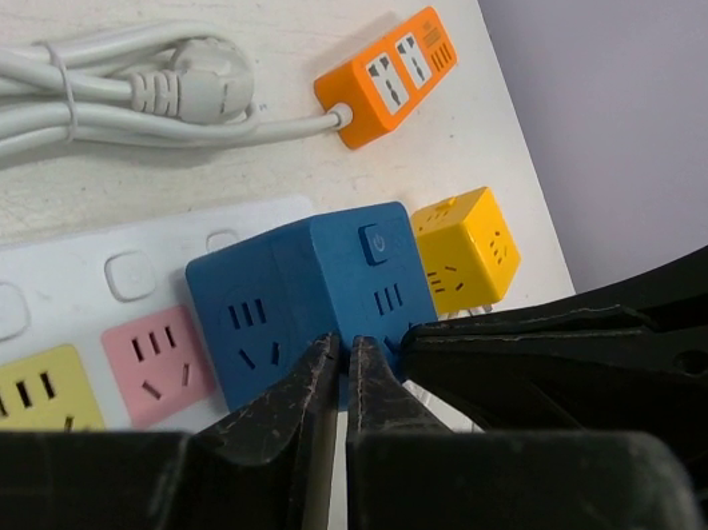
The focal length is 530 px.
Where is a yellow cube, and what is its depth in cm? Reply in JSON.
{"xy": [468, 248], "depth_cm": 31.7}
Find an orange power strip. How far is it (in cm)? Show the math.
Pixel: (388, 79)
Edges: (370, 47), (411, 109)
Size in the image = √((411 − 370)² + (109 − 47)²) = 74 px
Physical size ≈ 4.7 cm
Distance from the camera = focal length × physical size ÷ size in the image = 530 × 4.7 ÷ 74 = 33.7 cm
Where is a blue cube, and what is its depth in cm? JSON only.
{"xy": [342, 273], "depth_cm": 15.7}
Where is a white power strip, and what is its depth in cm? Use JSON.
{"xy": [28, 299], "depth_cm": 14.9}
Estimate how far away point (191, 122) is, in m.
0.21
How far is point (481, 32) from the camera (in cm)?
57.5
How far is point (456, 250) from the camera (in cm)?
32.1
